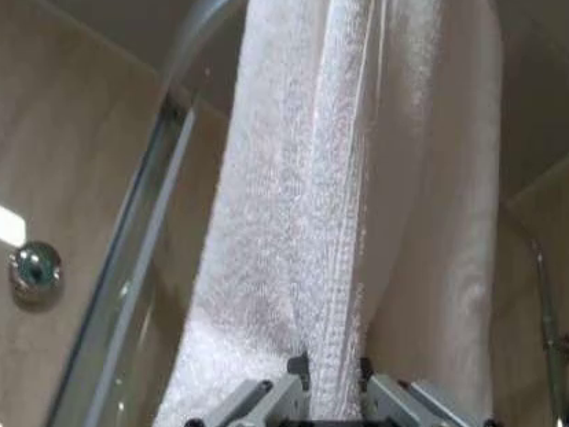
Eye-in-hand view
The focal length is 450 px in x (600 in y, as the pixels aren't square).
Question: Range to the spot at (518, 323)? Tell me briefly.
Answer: It's about 959 mm away.

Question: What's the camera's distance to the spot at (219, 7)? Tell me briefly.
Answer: 548 mm or so.

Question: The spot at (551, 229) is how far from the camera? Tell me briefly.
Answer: 961 mm or so.

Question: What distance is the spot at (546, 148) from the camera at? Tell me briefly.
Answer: About 959 mm.

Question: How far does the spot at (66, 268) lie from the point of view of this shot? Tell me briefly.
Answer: 880 mm, roughly.

